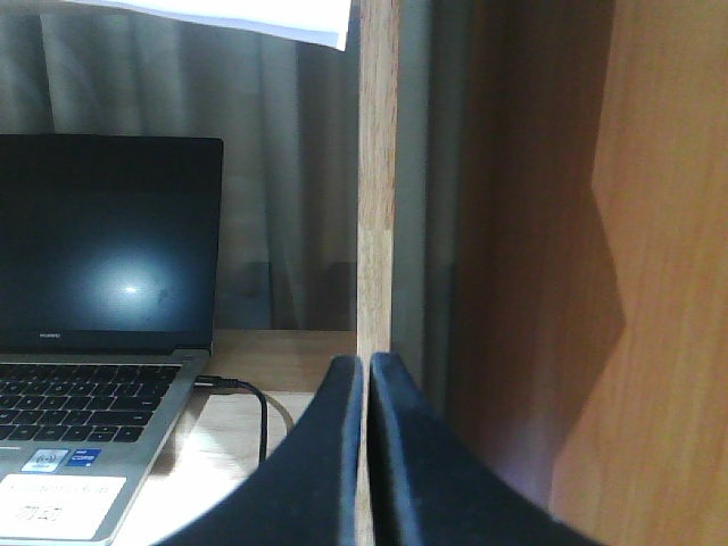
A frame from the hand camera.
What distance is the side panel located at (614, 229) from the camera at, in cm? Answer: 34.5 cm
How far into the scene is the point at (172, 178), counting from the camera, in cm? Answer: 56.9 cm
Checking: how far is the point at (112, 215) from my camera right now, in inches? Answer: 22.0 in
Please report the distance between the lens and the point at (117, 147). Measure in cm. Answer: 57.5 cm
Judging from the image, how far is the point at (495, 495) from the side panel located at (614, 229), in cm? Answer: 31.1 cm
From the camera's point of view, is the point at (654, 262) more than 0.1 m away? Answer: yes
